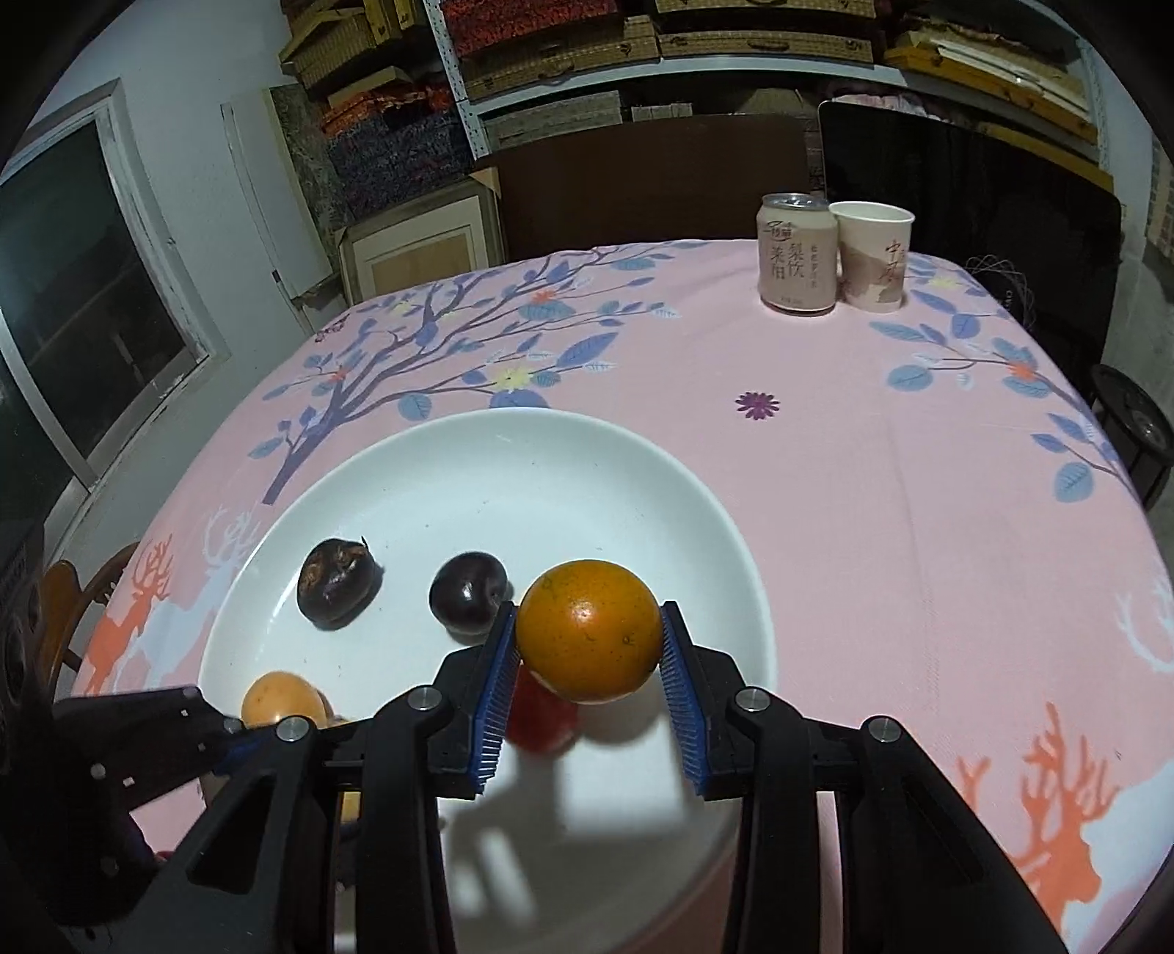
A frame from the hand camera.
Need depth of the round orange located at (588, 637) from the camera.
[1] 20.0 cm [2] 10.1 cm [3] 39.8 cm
2
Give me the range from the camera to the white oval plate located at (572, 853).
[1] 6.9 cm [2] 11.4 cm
2
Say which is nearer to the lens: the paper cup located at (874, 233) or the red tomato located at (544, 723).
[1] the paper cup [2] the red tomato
2
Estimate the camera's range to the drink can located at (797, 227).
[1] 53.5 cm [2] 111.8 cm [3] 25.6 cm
3
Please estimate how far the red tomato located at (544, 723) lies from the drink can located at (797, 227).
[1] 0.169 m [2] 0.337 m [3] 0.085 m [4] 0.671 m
2
